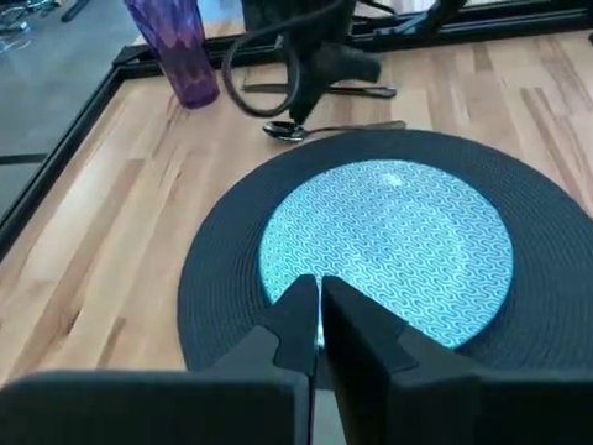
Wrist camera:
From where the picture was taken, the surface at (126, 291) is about 39.8 cm away.
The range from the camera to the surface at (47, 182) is 53.1 cm.
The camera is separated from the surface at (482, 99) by 50.3 cm.
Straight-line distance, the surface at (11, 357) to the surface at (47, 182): 25.4 cm.
